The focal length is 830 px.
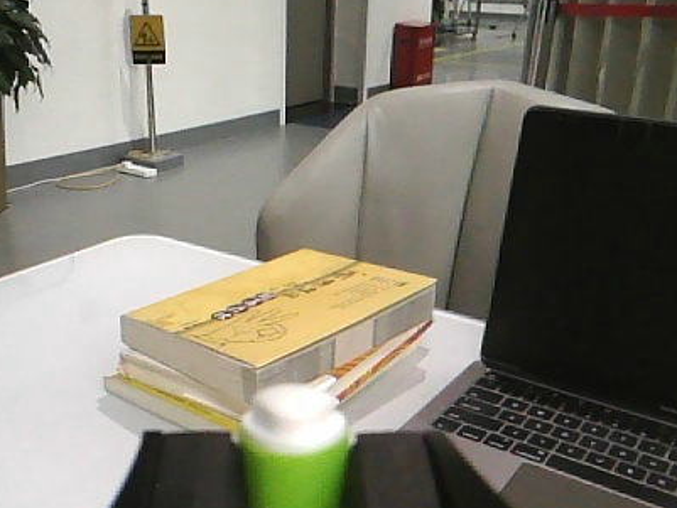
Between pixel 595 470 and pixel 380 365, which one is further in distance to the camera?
pixel 380 365

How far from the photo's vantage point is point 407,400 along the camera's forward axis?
64.2 cm

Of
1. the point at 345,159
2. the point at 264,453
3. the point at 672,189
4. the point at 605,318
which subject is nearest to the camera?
the point at 264,453

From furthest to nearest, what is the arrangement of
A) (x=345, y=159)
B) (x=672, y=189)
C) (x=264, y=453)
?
(x=345, y=159)
(x=672, y=189)
(x=264, y=453)

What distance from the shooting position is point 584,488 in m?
0.53

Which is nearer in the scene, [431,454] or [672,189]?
[431,454]

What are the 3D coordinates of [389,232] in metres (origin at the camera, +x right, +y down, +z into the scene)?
(0.066, -0.029, 1.101)

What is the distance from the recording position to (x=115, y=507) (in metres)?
0.09

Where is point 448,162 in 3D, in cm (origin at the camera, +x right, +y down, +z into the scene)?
(14.0, -11.7, 108.6)

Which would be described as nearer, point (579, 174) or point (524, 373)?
point (579, 174)

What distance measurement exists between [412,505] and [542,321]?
578 millimetres

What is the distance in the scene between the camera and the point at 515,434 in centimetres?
58.5

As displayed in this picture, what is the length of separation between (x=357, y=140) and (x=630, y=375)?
55.7cm

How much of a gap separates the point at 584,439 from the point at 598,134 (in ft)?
0.70

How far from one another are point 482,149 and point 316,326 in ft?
1.81

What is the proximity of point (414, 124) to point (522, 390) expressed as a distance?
0.52 metres

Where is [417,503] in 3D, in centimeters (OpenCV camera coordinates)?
(0.9, 2.9, 9.7)

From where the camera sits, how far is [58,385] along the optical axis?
25.22 inches

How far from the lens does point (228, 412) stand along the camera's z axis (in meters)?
0.56

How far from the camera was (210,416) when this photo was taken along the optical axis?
57.3 centimetres

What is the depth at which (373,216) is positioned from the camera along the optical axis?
3.612 ft

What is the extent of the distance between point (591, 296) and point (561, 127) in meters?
0.13

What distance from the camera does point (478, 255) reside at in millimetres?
1088
